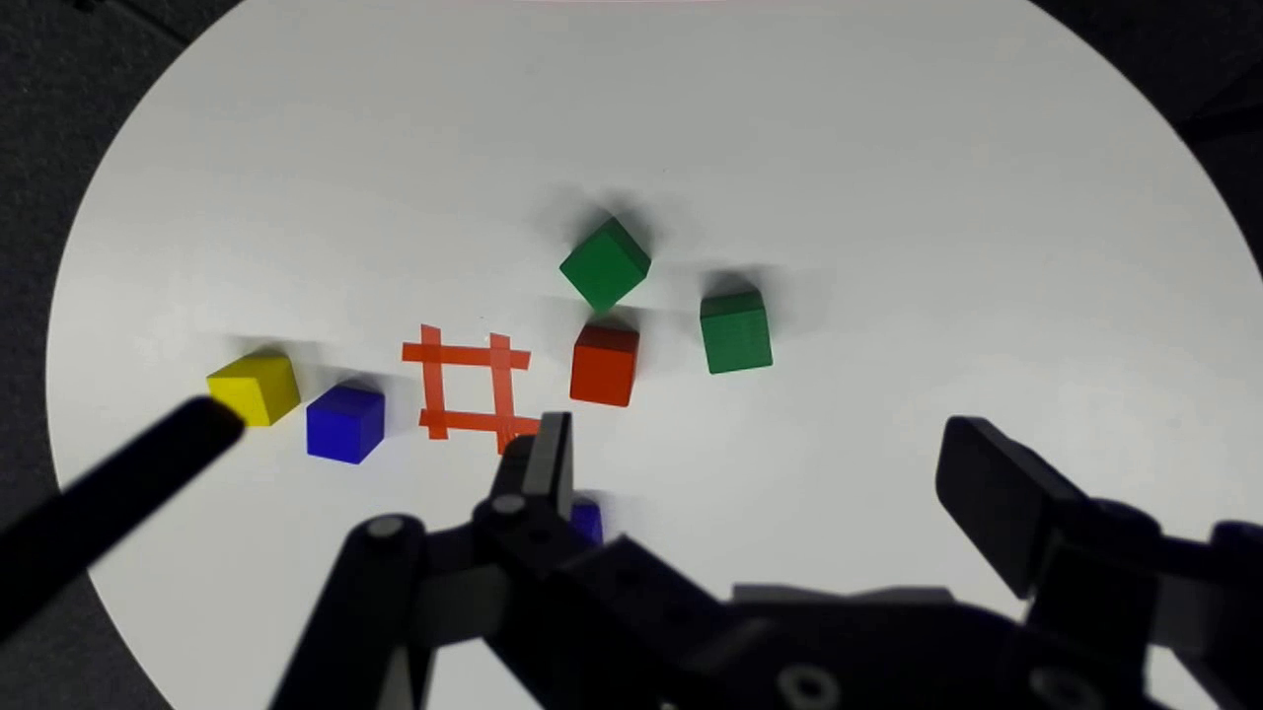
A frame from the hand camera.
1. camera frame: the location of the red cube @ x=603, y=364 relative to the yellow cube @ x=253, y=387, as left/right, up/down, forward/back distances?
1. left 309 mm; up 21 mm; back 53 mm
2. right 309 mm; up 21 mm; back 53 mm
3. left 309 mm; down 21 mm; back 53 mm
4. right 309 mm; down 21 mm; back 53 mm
2. right 309 mm; up 21 mm; back 53 mm
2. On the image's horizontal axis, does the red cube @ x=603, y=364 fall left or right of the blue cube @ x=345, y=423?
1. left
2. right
2. right
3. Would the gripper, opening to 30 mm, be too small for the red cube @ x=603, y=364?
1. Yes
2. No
1. Yes
